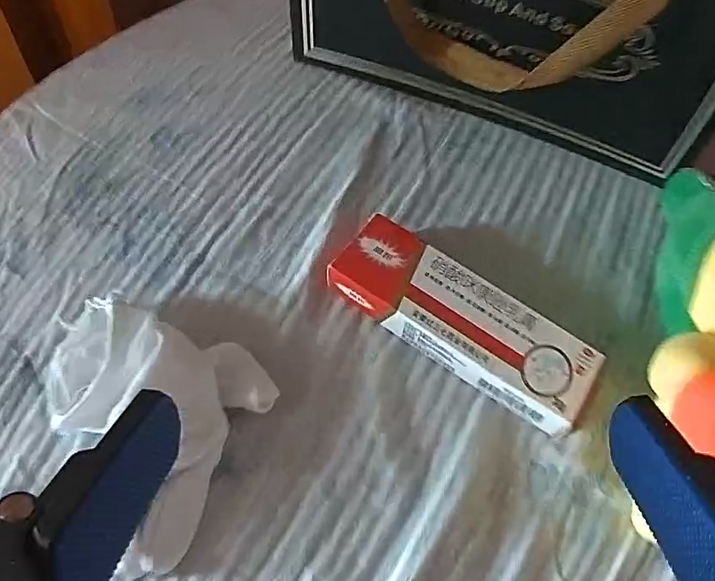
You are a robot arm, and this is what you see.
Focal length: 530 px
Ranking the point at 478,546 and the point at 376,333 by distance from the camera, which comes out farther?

The point at 376,333 is the more distant one.

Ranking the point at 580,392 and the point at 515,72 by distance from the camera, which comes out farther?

The point at 515,72 is the more distant one.

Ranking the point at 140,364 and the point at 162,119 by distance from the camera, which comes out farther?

The point at 162,119 is the more distant one.

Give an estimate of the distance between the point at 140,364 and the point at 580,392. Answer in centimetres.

Around 19.3 cm.

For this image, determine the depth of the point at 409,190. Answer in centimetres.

Somewhere near 28.6 cm.

